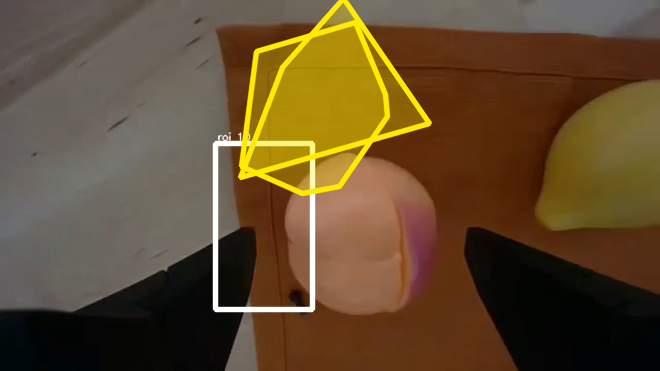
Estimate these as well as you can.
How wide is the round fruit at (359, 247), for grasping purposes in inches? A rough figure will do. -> approximately 2 inches
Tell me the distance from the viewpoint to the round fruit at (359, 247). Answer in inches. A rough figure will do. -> approximately 4 inches
